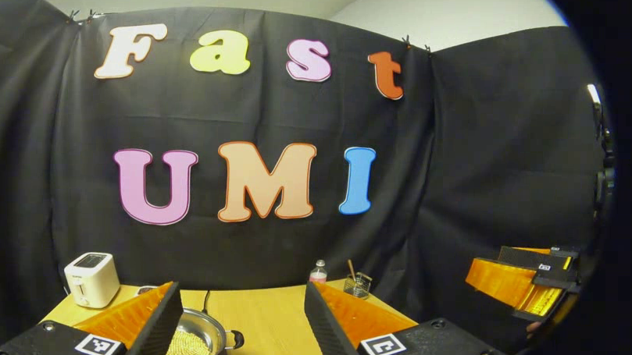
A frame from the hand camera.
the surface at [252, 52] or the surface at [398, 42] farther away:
The surface at [398, 42]
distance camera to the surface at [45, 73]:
43.7 centimetres
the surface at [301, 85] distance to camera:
91.1 centimetres
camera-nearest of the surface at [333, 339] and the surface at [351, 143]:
The surface at [333, 339]
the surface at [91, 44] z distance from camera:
57.7 centimetres
